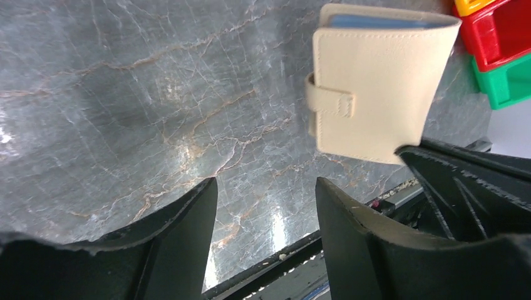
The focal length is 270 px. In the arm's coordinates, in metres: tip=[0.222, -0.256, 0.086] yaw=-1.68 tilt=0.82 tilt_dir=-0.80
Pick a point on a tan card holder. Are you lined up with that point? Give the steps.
Tan card holder: pixel (373, 81)
Going straight down, the gripper lands at: (210, 152)
Gap right in the image ≈ 0.068 m
Gap up in the image ≈ 0.054 m
Image right, in the arm's axes = (cos(yaw), sin(yaw)) = (cos(-1.68), sin(-1.68)) = (-0.109, -0.994)
Image up, in the arm's axes = (-sin(yaw), cos(yaw)) = (0.994, -0.109)
Move = gap right × image right + gap up × image up = 0.068 × (-0.109, -0.994) + 0.054 × (0.994, -0.109) = (0.046, -0.073) m
Goal = tip + move = (0.222, -0.256) + (0.046, -0.073) = (0.268, -0.329) m
Distance to move = √(0.046² + (-0.073)²) = 0.086 m
Lined up (within 0.02 m)? 0.086 ≥ 0.02, so no
